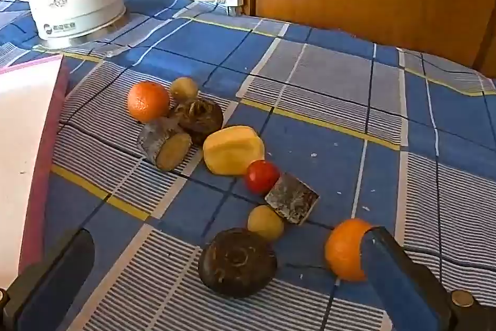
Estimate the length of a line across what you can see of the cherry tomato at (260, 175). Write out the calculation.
Real span ~ 2.5 cm
Edge pixels: (250, 190), (270, 162)
Span in pixels = sqrt((270 - 250)**2 + (190 - 162)**2) = 34 px
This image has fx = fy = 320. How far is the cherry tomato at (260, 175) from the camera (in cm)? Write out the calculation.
Distance = focal length * real span / span in pixels = 320 * 2.5 / 34 = 23.5 cm
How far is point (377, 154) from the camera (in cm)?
26.9
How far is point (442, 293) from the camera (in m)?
0.063
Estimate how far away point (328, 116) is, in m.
0.305
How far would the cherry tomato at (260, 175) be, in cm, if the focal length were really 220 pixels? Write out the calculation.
Distance = focal length * real span / span in pixels = 220 * 2.5 / 34 = 16.2 cm
